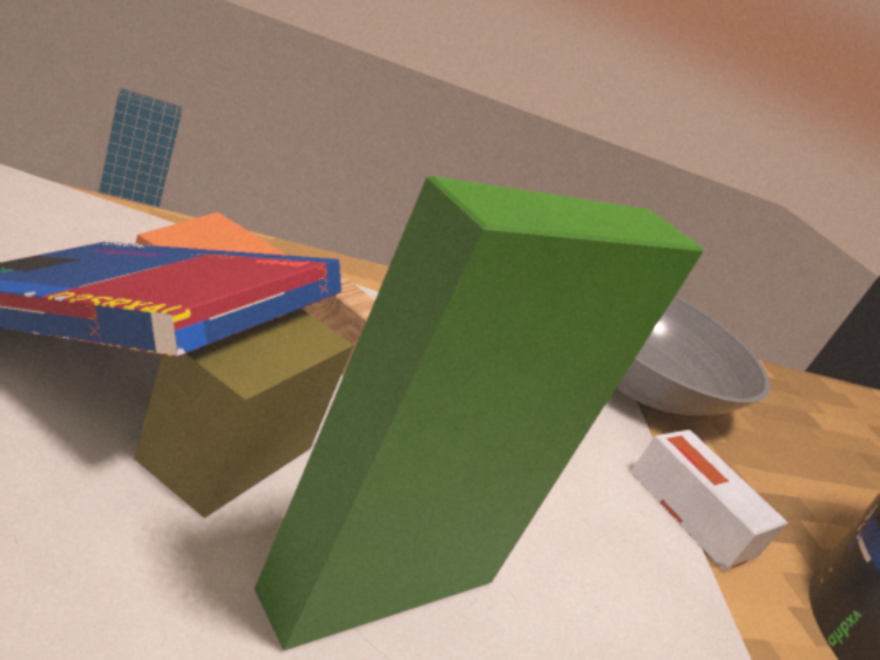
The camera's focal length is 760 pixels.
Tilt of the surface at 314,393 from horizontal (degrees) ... 90 degrees
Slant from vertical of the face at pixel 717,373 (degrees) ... 42 degrees
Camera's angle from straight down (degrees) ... 63 degrees
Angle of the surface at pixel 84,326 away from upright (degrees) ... 0 degrees
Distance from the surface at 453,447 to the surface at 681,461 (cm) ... 17.3 cm
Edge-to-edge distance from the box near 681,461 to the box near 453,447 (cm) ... 11.2 cm
